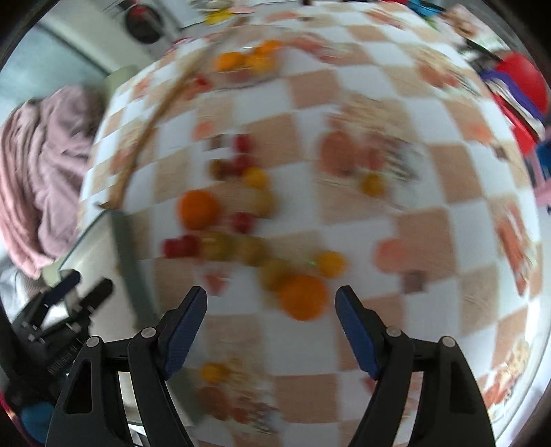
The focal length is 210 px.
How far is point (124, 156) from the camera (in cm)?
27.6
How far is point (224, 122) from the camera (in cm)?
22.3
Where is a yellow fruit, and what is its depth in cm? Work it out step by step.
Position in the image: (331, 264)
Endpoints: (326, 250), (337, 276)
Apparent size = sqrt((337 - 326)^2 + (276 - 250)^2) = 28 px
Physical size: about 2.2 cm
Depth = focal length * physical size / apparent size = 210 * 2.2 / 28 = 16.5 cm
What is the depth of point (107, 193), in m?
0.272
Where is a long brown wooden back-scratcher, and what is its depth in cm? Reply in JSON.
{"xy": [117, 191], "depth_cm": 25.7}
